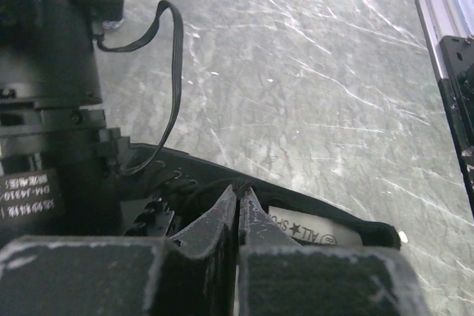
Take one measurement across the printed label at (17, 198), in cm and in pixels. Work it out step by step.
Physical size ≈ 1.6 cm
Opposite edges: (14, 175), (20, 220)
Size in pixels = √((20 − 14)² + (220 − 175)²) = 45 px
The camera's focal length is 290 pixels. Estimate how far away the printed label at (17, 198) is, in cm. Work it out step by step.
Distance from the camera = focal length × physical size / size in pixels = 290 × 1.6 / 45 = 10.3 cm
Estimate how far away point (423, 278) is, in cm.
23.5
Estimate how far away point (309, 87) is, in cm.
33.9
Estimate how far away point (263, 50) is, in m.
0.37
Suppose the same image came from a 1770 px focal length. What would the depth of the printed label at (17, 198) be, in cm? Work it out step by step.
Distance from the camera = focal length × physical size / size in pixels = 1770 × 1.6 / 45 = 62.9 cm
